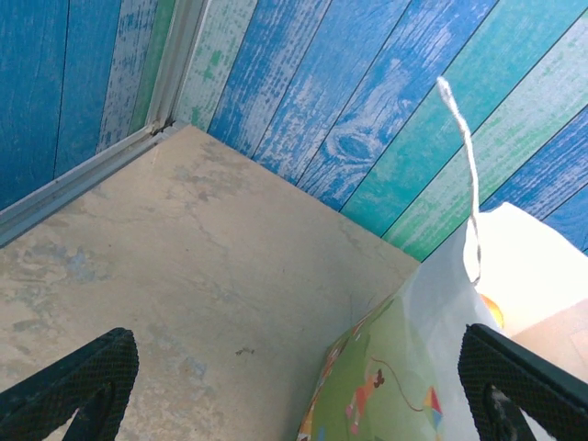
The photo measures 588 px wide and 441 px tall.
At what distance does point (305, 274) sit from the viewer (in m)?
0.508

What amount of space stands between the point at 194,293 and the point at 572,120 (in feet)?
1.861

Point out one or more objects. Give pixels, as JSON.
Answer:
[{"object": "white cord handle", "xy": [474, 186]}]

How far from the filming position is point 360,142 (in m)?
0.599

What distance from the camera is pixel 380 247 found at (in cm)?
64.0

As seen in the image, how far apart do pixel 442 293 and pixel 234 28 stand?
517mm

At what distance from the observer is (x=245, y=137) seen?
2.108 feet

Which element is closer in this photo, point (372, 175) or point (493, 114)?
point (493, 114)

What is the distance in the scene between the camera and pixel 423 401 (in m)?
0.185

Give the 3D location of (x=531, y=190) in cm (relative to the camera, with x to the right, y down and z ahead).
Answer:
(38.0, -4.9, 57.3)

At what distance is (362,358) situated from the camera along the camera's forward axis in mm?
257

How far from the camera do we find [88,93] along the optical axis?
43.9cm

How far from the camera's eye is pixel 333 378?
0.298 metres

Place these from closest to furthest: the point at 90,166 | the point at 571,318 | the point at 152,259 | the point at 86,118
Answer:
the point at 571,318
the point at 152,259
the point at 86,118
the point at 90,166

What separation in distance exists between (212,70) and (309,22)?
0.178m

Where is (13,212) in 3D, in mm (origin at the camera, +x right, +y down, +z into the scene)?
(-317, -9, 398)

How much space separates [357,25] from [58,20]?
36.9 cm

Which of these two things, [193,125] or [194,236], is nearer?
[194,236]
